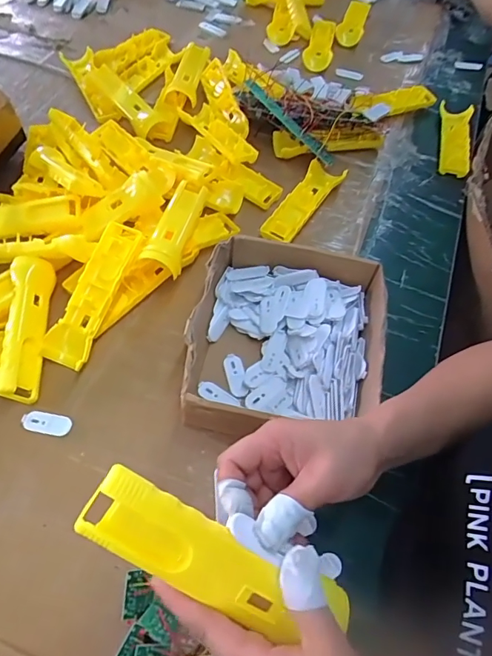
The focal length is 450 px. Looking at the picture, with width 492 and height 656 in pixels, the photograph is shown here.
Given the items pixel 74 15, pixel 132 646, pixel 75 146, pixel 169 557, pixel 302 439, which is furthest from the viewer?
pixel 74 15

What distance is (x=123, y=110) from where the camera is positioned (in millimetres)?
697

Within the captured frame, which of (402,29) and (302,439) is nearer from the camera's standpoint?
(302,439)

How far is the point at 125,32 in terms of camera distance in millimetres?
854

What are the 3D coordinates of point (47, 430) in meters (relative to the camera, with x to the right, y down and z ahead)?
(-0.195, 0.101, 0.446)

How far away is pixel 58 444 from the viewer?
0.439 meters

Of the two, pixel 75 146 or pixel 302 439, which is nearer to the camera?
pixel 302 439

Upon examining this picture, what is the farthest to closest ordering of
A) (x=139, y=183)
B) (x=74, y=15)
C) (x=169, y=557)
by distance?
(x=74, y=15), (x=139, y=183), (x=169, y=557)

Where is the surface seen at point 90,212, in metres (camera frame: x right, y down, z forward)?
(-0.188, -0.139, 0.545)

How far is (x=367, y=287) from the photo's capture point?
20.62 inches

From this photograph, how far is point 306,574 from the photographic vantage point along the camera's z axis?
246 mm

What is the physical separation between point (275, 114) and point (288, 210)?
6.14 inches

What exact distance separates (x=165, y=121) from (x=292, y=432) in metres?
0.559

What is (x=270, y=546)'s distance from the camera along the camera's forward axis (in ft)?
0.867

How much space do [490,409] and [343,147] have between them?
472mm

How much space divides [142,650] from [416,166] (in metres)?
0.687

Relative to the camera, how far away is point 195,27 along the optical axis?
0.925 m

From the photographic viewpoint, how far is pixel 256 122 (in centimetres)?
69.2

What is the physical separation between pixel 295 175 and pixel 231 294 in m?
0.256

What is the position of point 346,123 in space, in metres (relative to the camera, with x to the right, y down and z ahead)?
(0.147, -0.301, 0.665)

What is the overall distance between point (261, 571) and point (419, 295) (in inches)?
16.02

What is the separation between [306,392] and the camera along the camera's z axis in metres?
0.460
